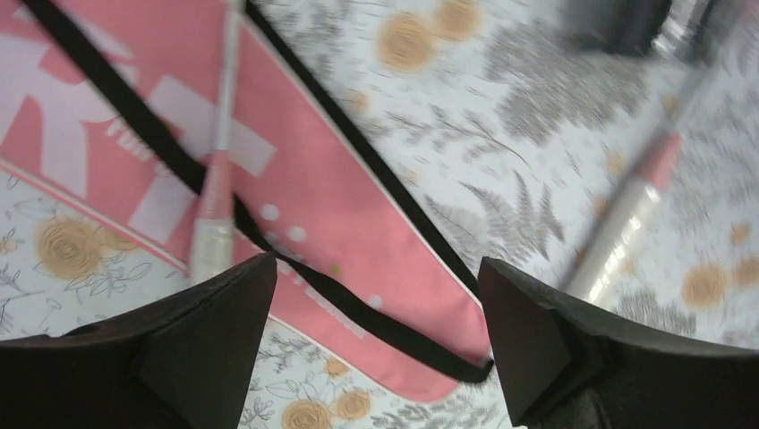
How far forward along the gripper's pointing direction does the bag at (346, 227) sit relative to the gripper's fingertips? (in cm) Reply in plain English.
Measured along the approach axis, the fingertips are short of the bag at (346, 227) by 9 centimetres.

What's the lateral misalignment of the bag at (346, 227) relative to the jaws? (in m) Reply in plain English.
To be in line with the bag at (346, 227), the fingertips should slide 0.02 metres left.

